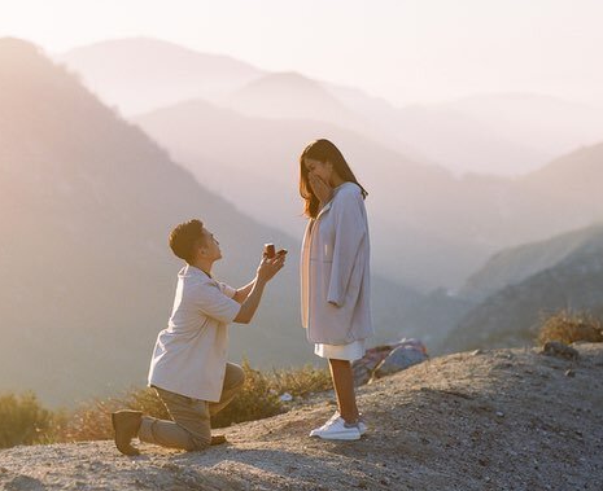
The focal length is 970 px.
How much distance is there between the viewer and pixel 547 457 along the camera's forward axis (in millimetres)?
8086

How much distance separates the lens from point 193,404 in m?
7.11

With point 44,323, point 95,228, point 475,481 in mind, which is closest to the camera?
point 475,481

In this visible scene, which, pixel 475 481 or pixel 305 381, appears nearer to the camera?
pixel 475 481

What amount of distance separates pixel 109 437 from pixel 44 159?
64507 millimetres

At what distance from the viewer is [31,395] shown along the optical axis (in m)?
12.4

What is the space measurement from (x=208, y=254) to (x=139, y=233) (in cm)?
6699

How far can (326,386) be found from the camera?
1188 cm

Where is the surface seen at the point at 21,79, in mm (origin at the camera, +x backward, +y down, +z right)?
(-76682, -13165, -22151)

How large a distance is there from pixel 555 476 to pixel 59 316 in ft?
181

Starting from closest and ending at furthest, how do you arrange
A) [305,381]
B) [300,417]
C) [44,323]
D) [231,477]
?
1. [231,477]
2. [300,417]
3. [305,381]
4. [44,323]

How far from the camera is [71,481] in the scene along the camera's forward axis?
15.6 feet

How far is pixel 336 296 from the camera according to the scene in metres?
6.91

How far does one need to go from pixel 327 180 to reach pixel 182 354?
163cm

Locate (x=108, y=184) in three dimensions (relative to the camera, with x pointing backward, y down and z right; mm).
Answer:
(-75461, -4767, -14940)

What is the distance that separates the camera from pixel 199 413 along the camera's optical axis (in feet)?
23.5

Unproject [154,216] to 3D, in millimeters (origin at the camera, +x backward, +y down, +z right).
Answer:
(-76336, -2282, -11446)

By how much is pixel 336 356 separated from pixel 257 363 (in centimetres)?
4561

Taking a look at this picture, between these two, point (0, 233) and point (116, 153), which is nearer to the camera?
point (0, 233)

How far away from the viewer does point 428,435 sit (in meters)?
7.84

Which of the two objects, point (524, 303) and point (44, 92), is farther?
point (44, 92)

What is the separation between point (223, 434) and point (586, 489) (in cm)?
295

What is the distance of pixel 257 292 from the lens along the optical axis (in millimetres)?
6744
